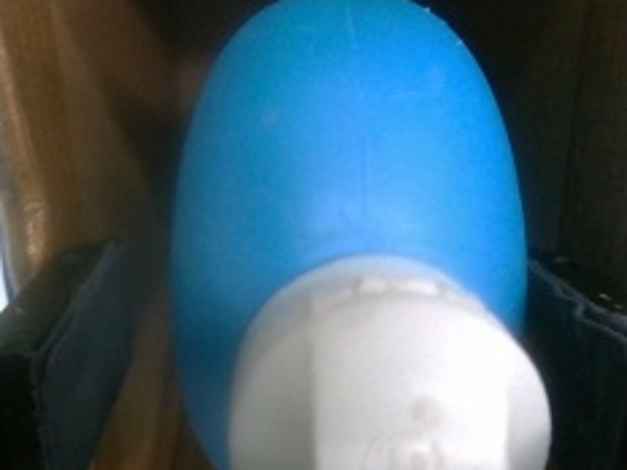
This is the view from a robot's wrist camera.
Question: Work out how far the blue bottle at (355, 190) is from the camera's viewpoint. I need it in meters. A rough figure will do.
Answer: It's roughly 0.07 m from the lens.

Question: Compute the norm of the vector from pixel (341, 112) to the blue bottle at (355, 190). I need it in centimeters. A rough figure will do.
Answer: Best guess: 1 cm.

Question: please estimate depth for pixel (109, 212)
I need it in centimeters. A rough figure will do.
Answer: About 11 cm from the camera.

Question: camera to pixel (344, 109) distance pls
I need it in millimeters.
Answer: It's 73 mm away.

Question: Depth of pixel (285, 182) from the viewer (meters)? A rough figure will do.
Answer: 0.07 m, roughly.

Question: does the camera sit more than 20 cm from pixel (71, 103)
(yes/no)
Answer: no

